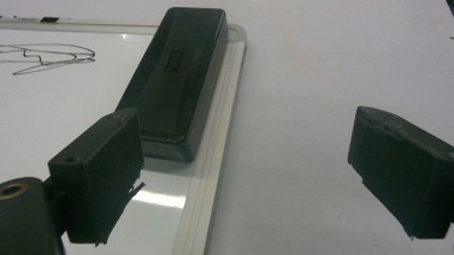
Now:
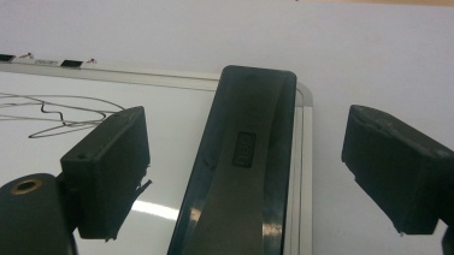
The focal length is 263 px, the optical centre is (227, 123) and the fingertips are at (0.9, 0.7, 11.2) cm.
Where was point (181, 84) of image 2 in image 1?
[138, 31]
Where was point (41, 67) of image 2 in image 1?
[24, 24]
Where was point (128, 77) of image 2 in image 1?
[96, 28]
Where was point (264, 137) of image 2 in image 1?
[191, 54]
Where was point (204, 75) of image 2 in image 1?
[157, 24]
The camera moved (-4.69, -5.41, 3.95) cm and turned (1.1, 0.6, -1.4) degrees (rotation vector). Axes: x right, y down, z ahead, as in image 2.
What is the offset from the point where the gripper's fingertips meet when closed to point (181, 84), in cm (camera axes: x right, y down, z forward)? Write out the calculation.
In image 1: (138, 31)
Lens distortion: small
With the camera's turn undone = (138, 31) rotated by (-1.1, -0.6, 1.4) degrees = (138, 34)
Disparity in y = 34 − 84 = -50 px
Pixels from centre = 34 − 123 = -89 px
Depth = (focal length × move down − pixels from centre × move ahead) ÷ disparity = (263 × (-5.41) − (-89) × 3.95) ÷ (-50) = (-1422.83 − (-351.55)) ÷ (-50) = -1071.28 ÷ (-50) = 21.4 cm
Right of the camera = (x − centre x) × depth ÷ focal length = (181 − 227) × 21.4 ÷ 263 = -3.7 cm
Down from the camera = (y − centre y) × depth ÷ focal length = (84 − 123) × 21.4 ÷ 263 = -3.2 cm
Offset = (right, down, depth) − fingertips = (-3.7, -3.2, 21.4) − (0.9, 0.7, 11.2) = (-4.6, -3.9, 10.2) cm
Would closing now pinch that exact spot? no
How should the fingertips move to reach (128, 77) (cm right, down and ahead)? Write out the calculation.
In image 1: (96, 28)
Lens distortion: small
With the camera's turn undone = (96, 28) rotated by (-1.1, -0.6, 1.4) degrees = (96, 30)
Disparity in y = 30 − 77 = -47 px
Pixels from centre = 30 − 123 = -93 px
Depth = (focal length × move down − pixels from centre × move ahead) ÷ disparity = (263 × (-5.41) − (-93) × 3.95) ÷ (-47) = (-1422.83 − (-367.35)) ÷ (-47) = -1055.48 ÷ (-47) = 22.5 cm
Right of the camera = (x − centre x) × depth ÷ focal length = (128 − 227) × 22.5 ÷ 263 = -8.5 cm
Down from the camera = (y − centre y) × depth ÷ focal length = (77 − 123) × 22.5 ÷ 263 = -3.9 cm
Offset = (right, down, depth) − fingertips = (-8.5, -3.9, 22.5) − (0.9, 0.7, 11.2) = (-9.4, -4.6, 11.3) cm
Would closing now pinch that exact spot? no
